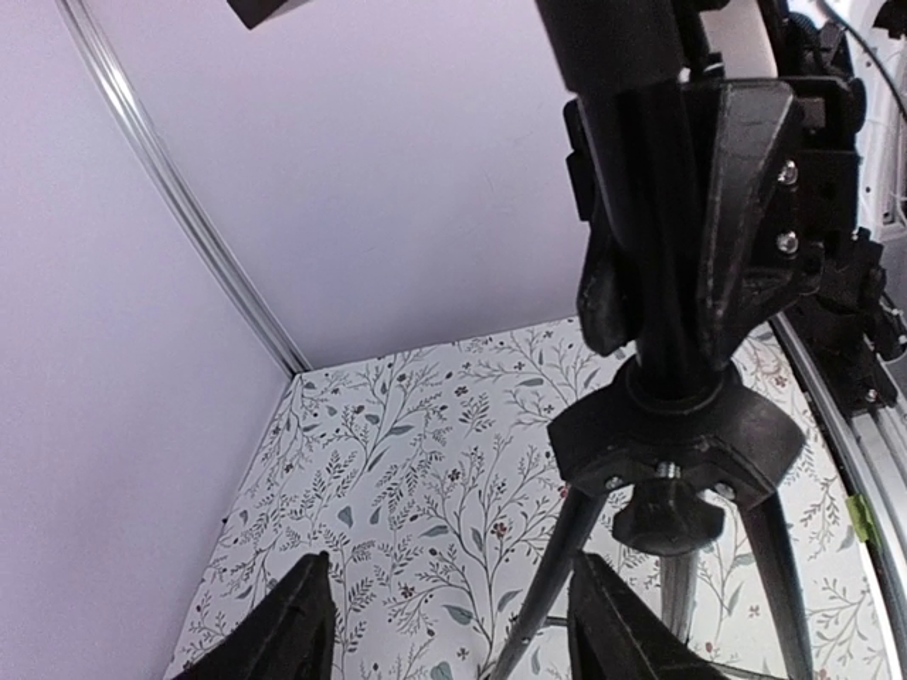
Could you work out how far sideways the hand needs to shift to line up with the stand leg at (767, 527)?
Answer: right by 8.8 centimetres
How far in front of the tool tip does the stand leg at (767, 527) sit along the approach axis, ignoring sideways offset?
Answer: 1.2 centimetres
